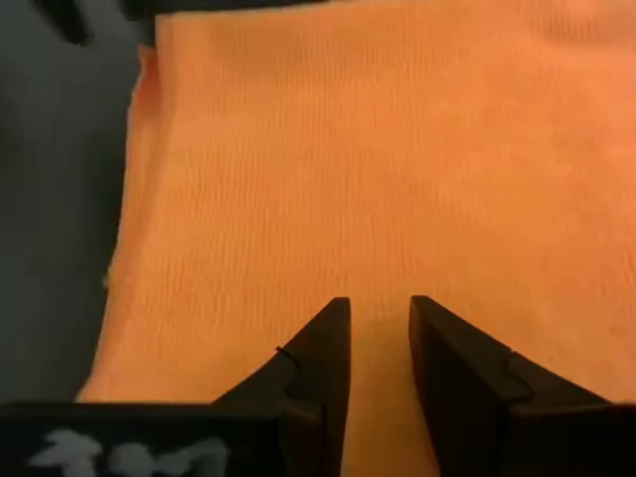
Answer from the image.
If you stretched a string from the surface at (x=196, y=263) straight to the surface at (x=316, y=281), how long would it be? About 0.037 meters
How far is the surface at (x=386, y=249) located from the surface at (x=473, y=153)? About 0.045 meters
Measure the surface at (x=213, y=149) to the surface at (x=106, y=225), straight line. About 0.049 meters
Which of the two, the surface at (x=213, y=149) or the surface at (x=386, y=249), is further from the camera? The surface at (x=213, y=149)
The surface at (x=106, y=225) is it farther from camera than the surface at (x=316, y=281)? Yep
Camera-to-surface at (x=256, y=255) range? About 0.131 meters
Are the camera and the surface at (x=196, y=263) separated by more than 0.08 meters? Yep
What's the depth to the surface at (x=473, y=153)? About 0.138 meters
